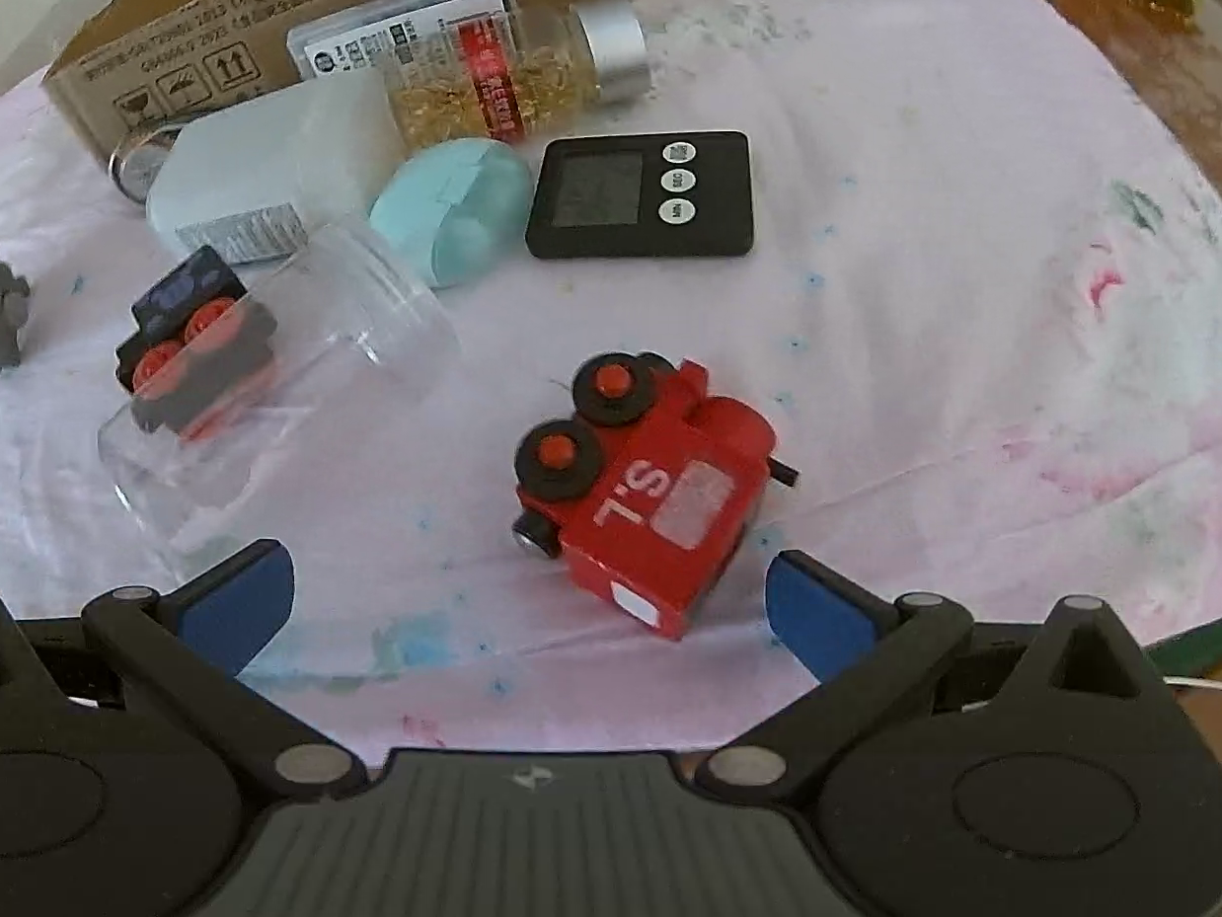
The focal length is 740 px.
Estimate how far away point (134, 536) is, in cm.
19.8
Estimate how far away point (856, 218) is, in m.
0.206
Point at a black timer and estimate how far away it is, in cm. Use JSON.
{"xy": [674, 191], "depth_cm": 21.5}
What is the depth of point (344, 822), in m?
0.048
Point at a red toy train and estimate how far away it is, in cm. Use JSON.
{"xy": [642, 490], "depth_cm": 14.2}
